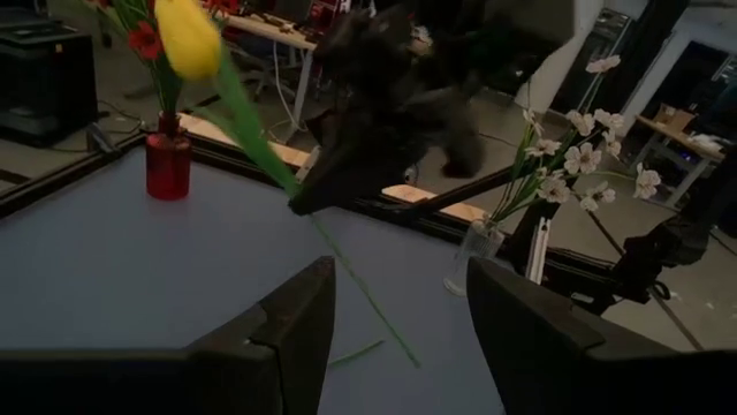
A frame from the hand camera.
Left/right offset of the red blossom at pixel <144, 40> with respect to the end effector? Roughly 226 mm left for the red blossom at pixel <144, 40>.
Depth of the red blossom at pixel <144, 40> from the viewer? I'd estimate 351 mm.
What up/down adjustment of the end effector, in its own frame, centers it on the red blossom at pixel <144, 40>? The up/down move of the end effector in its own frame that lines it up with the red blossom at pixel <144, 40> is 87 mm up.
